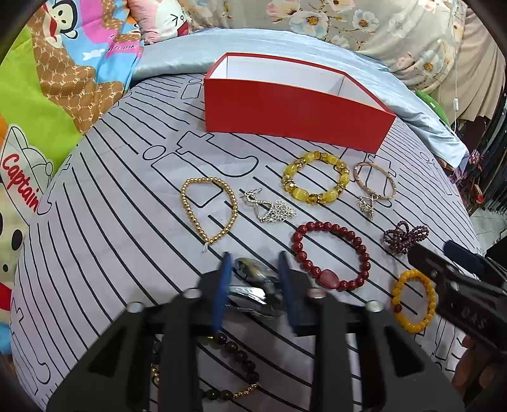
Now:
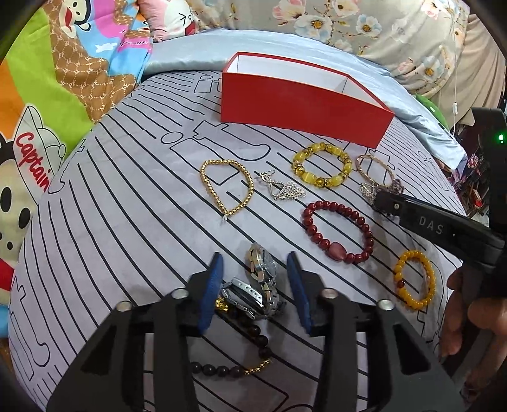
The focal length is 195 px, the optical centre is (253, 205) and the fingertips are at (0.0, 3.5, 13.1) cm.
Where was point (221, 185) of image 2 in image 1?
[203, 207]
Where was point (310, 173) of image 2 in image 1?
[302, 189]
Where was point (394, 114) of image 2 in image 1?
[394, 115]
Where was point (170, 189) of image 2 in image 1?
[150, 213]
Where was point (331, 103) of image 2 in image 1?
[326, 107]
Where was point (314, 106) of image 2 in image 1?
[307, 110]
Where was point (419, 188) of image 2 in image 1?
[422, 196]
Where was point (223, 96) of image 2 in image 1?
[207, 105]
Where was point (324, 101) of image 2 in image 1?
[319, 105]
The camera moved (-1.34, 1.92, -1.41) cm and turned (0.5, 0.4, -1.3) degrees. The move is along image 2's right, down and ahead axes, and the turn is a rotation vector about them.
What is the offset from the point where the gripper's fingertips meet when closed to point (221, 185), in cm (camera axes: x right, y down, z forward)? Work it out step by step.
Match in image 1: (203, 207)
Lens distortion: small
Corrected for the turn = (203, 207) rotated by (-0.5, -0.4, 1.3) degrees = (201, 208)
Shift in y = 208 - 185 = 23 px
Pixels from centre = 208 - 205 = 3 px
Depth = (focal length * move down - pixels from centre * move ahead) / shift = (195 * 1.92 - 3 * (-1.41)) / 23 = (374.4 - (-4.23)) / 23 = 378.63 / 23 = 16.5 cm
Right of the camera = (x - centre x) * depth / focal length = (221 - 253) * 16.5 / 195 = -2.7 cm
Down from the camera = (y - centre y) * depth / focal length = (185 - 205) * 16.5 / 195 = -1.7 cm
Offset = (right, down, depth) - fingertips = (-2.7, -1.7, 16.5) - (0.0, 3.5, 13.1) = (-2.7, -5.2, 3.4) cm
Would the fingertips close on that exact spot? no
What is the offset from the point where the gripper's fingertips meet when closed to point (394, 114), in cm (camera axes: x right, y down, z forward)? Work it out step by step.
Match in image 1: (394, 115)
Lens distortion: too large to triangulate
Depth ~ 18.8 cm
Right of the camera ~ 18.7 cm
Down from the camera ~ -12.2 cm
Offset = (right, down, depth) - fingertips = (18.7, -12.2, 18.8) - (0.0, 3.5, 13.1) = (18.7, -15.7, 5.7) cm
Would the fingertips close on that exact spot? no
